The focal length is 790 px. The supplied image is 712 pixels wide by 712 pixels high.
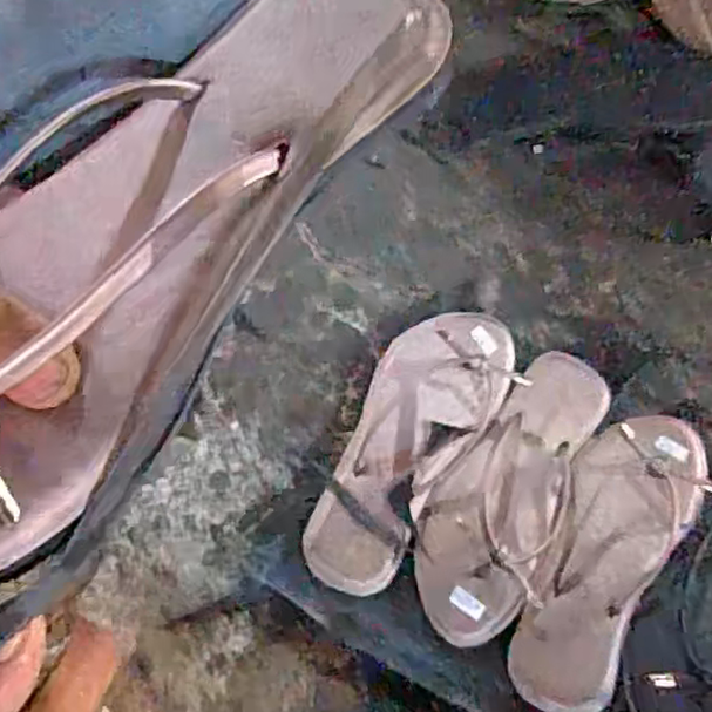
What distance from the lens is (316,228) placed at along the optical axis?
0.680 meters

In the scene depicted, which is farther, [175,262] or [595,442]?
[595,442]

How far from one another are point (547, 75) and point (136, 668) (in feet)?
2.059

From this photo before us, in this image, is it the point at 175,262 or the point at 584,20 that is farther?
the point at 584,20

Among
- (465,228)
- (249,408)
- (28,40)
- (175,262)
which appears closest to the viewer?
(175,262)

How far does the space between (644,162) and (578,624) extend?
1.369 feet

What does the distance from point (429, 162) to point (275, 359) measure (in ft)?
0.771

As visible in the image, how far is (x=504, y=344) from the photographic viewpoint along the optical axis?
2.157 feet

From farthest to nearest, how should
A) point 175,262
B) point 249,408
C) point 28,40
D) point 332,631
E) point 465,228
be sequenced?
1. point 465,228
2. point 249,408
3. point 332,631
4. point 28,40
5. point 175,262

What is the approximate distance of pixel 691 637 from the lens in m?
0.539

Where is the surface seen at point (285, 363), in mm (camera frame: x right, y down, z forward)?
(-58, 6, 648)

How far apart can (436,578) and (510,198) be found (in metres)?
0.348

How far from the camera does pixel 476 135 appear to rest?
739mm

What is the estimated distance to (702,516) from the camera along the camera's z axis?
58.5cm

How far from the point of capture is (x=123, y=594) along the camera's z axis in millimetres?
569

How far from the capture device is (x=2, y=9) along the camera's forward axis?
280mm

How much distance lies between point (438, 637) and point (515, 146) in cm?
43.8

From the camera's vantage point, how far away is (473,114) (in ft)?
2.449

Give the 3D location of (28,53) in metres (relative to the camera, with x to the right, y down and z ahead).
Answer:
(-0.116, -0.108, 0.278)

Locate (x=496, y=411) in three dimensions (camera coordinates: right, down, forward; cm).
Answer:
(11.0, 4.3, 62.4)

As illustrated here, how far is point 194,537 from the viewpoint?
59.7 centimetres

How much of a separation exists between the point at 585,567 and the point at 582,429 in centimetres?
10.9
